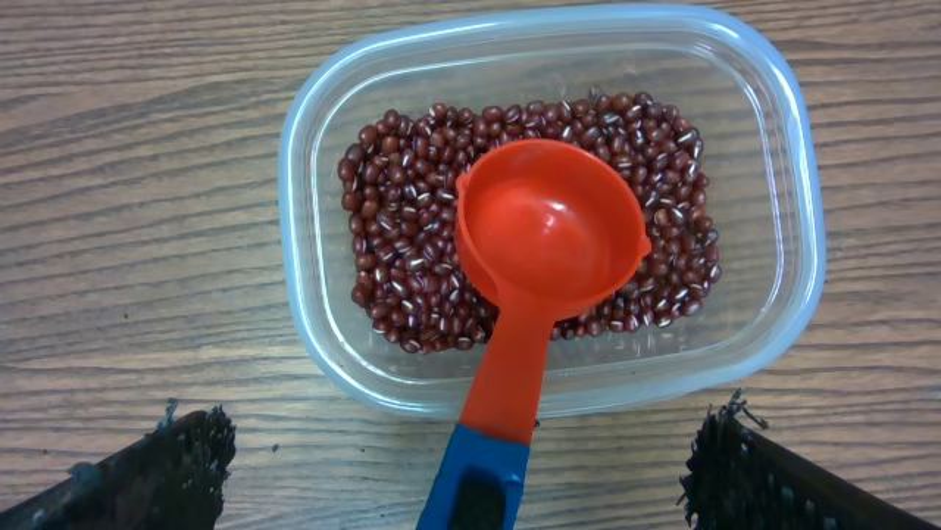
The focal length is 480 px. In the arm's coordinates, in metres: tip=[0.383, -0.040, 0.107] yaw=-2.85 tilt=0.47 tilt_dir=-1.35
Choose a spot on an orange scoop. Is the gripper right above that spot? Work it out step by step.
Orange scoop: at (553, 243)
Spot straight below the gripper: (461, 396)
Gap right in the image ~ 0.034 m
Gap up in the image ~ 0.046 m
Image right, in the arm's axes = (cos(yaw), sin(yaw)) = (cos(-2.85), sin(-2.85)) = (-0.958, -0.287)
Image up, in the arm's axes = (-sin(yaw), cos(yaw)) = (0.287, -0.958)
Move = gap right * image right + gap up * image up = 0.034 * (-0.958, -0.287) + 0.046 * (0.287, -0.958) = (-0.019, -0.054) m
Goal = tip + move = (0.383, -0.040) + (-0.019, -0.054) = (0.364, -0.094) m
Distance to move = sqrt((-0.019)**2 + (-0.054)**2) = 0.057 m
Lined up (within 0.02 m)? 0.057 >= 0.02, so no
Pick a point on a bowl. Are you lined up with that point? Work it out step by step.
Bowl: at (681, 52)
Spot straight below the gripper: (461, 396)
Gap right in the image ~ 0.069 m
Gap up in the image ~ 0.105 m
Image right, in the arm's axes = (cos(yaw), sin(yaw)) = (cos(-2.85), sin(-2.85)) = (-0.958, -0.287)
Image up, in the arm's axes = (-sin(yaw), cos(yaw)) = (0.287, -0.958)
Move = gap right * image right + gap up * image up = 0.069 * (-0.958, -0.287) + 0.105 * (0.287, -0.958) = (-0.036, -0.120) m
Goal = tip + move = (0.383, -0.040) + (-0.036, -0.120) = (0.347, -0.160) m
Distance to move = sqrt((-0.036)**2 + (-0.120)**2) = 0.125 m
Lined up (within 0.02 m)? 0.125 >= 0.02, so no
